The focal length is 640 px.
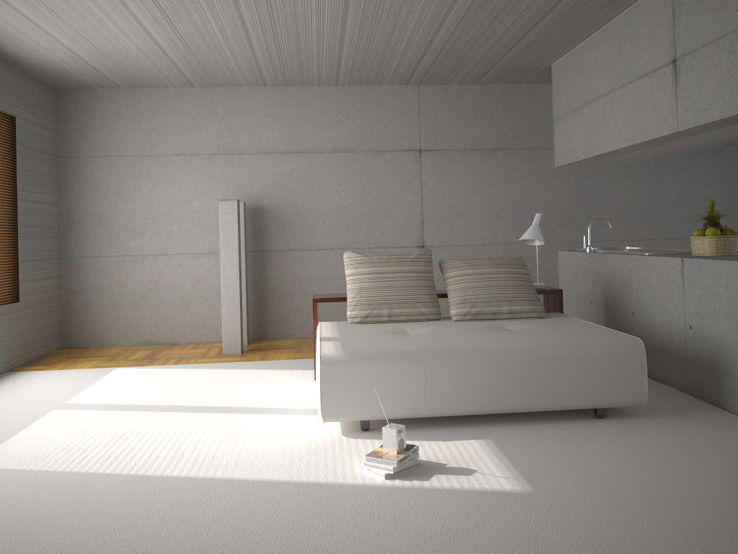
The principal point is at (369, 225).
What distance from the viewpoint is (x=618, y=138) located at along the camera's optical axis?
5751mm

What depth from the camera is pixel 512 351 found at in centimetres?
409

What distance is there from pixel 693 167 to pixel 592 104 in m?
2.98

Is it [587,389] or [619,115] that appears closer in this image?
[587,389]

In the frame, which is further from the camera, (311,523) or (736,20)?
(736,20)

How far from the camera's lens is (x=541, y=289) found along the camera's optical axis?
227 inches

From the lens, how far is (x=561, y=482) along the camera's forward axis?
3.16 metres

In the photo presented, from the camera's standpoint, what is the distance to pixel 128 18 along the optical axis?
5388mm

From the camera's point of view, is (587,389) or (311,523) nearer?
(311,523)

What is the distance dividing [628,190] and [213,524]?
23.2 feet

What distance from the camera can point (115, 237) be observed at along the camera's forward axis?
777 centimetres

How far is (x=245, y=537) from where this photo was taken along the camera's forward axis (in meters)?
2.67

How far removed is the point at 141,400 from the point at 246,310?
2.58 m

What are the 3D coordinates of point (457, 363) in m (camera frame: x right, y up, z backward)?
(0.56, -0.87, -4.04)

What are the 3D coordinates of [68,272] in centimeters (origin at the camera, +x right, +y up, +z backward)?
(-364, -56, -772)

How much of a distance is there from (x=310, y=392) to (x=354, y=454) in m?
1.55

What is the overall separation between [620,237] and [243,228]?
4809mm

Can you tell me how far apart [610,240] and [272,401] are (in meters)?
5.26

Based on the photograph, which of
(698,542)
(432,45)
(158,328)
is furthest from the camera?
(158,328)

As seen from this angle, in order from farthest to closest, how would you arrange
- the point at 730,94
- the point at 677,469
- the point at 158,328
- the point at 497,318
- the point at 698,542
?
the point at 158,328 → the point at 497,318 → the point at 730,94 → the point at 677,469 → the point at 698,542

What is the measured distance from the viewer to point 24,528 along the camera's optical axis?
111 inches

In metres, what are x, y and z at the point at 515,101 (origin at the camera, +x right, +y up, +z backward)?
(1.89, 1.60, -8.20)

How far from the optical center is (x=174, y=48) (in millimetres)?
6272
